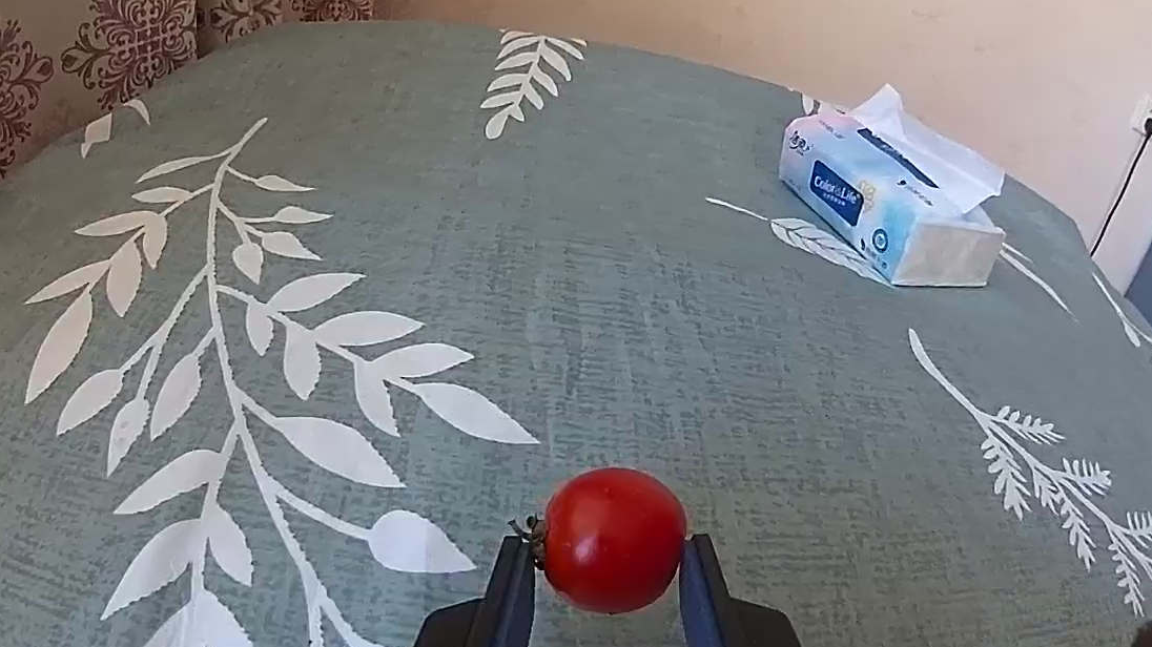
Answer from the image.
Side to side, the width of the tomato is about one inch.
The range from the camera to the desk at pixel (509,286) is ten inches.
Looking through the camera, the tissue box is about twelve inches away.
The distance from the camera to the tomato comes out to four inches.
